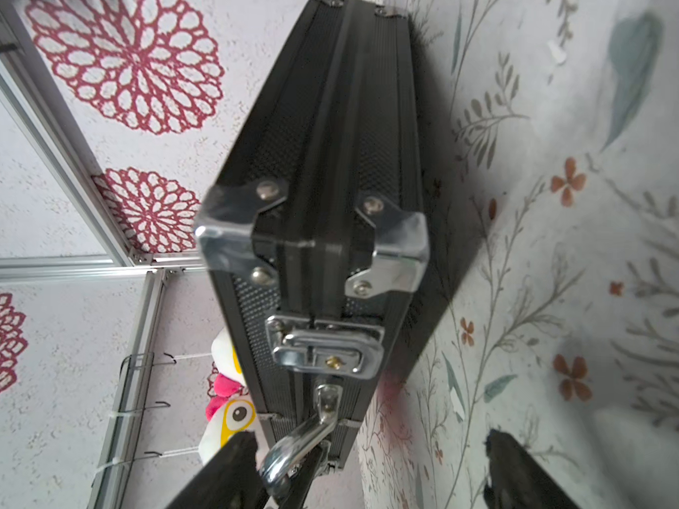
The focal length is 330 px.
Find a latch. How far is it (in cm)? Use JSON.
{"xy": [337, 347], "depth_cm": 12.3}
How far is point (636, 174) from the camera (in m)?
0.079
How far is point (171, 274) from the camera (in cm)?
70.4
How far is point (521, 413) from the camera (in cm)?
12.5
